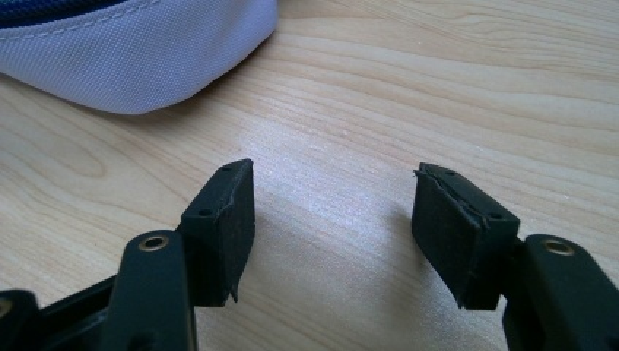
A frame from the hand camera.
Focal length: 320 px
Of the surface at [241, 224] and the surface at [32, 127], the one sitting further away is the surface at [32, 127].
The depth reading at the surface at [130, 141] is 12.2 cm.
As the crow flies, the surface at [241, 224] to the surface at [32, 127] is 10.6 cm.
